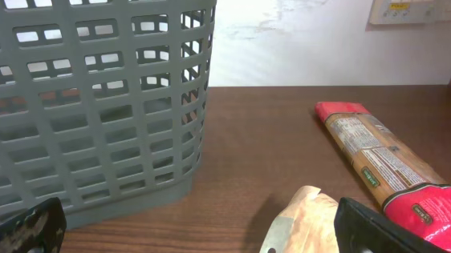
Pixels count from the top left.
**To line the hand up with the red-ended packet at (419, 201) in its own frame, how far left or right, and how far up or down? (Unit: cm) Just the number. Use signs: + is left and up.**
[-22.3, -11.9]

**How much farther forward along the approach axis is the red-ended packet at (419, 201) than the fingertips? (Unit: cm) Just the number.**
13.5

